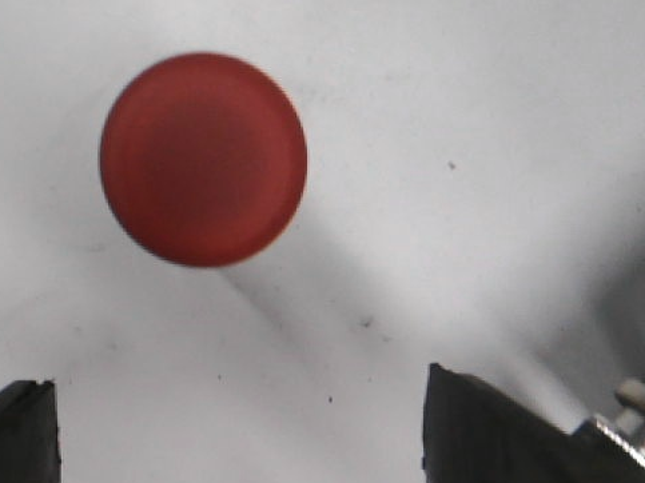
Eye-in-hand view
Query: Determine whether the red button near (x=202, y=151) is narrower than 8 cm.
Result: Yep
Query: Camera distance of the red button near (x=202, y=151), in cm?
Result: 12.1 cm
